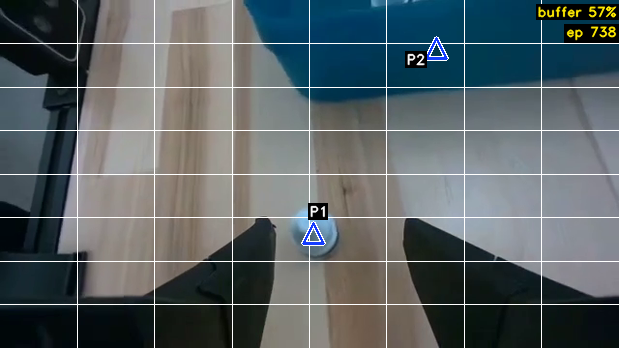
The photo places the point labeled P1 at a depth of 4.2 in.
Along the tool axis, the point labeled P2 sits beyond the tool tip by 1.6 in.
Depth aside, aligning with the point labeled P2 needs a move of 1.6 in to the right and 2.3 in up.
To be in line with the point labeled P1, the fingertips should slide 0.4 in to the left.
